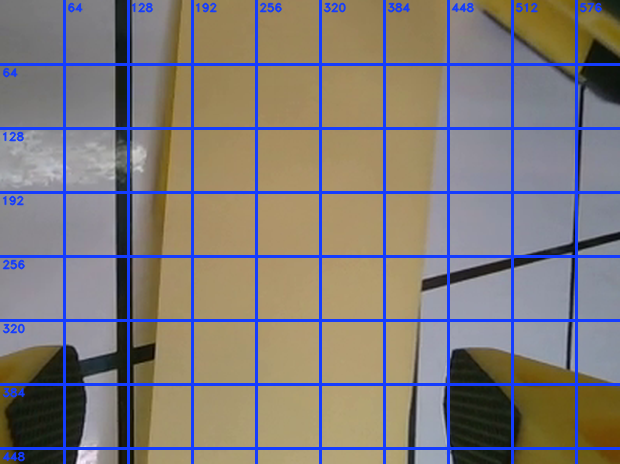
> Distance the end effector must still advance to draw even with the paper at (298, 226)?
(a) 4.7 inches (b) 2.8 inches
b
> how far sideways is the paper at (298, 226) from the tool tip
Right by 0.4 inches.
